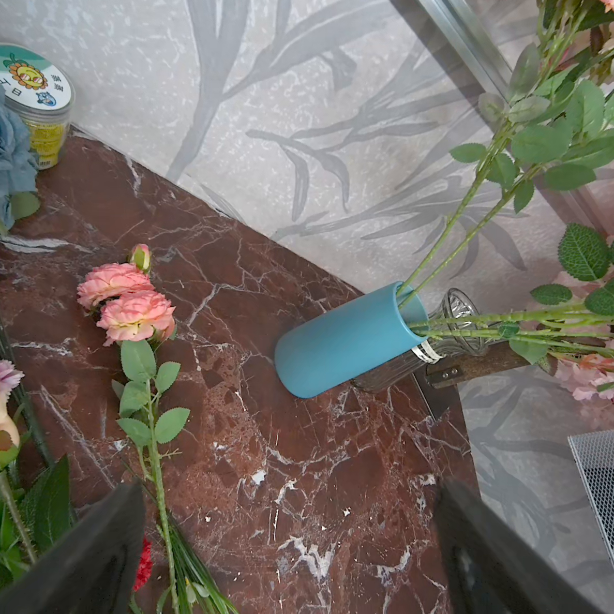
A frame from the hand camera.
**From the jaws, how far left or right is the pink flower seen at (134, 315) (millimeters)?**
left: 156 millimeters

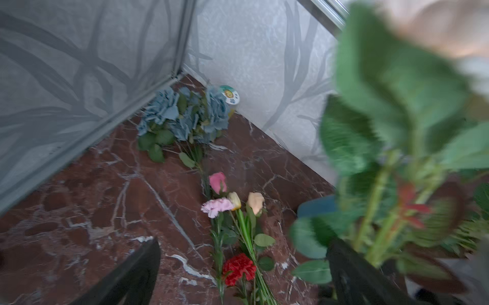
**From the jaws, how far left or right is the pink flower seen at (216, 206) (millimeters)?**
left: 59 millimeters

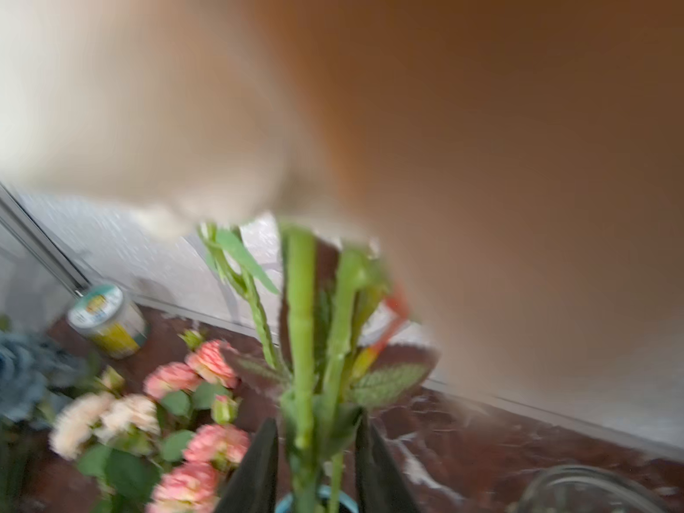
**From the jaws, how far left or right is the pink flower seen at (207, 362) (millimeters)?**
left: 153 millimeters

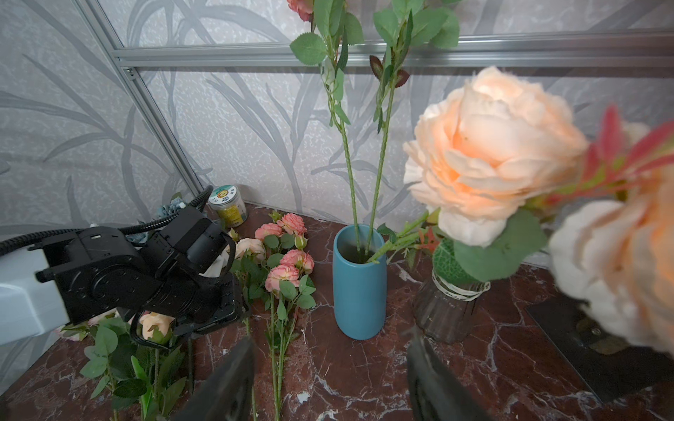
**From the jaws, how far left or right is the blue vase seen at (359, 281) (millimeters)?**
right: 39 millimeters

